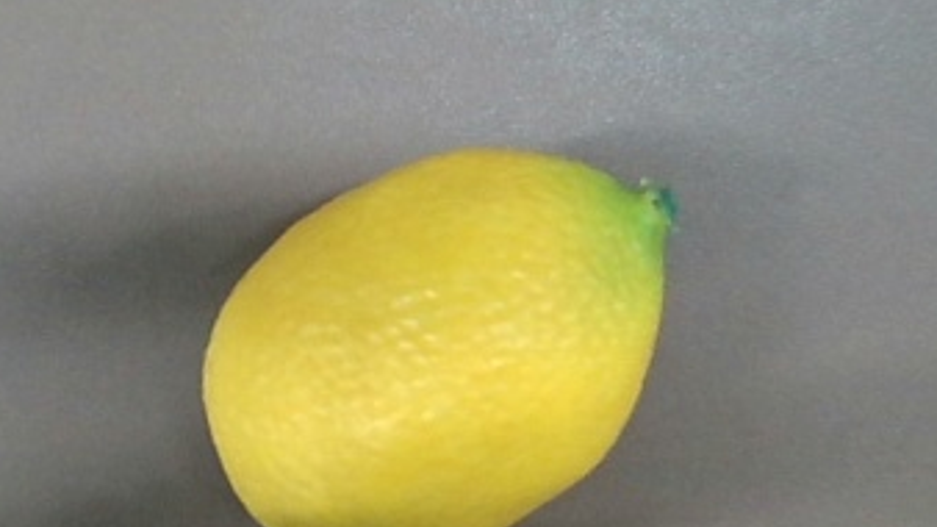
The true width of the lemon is 8.2 cm.
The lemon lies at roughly 15.7 cm from the camera.
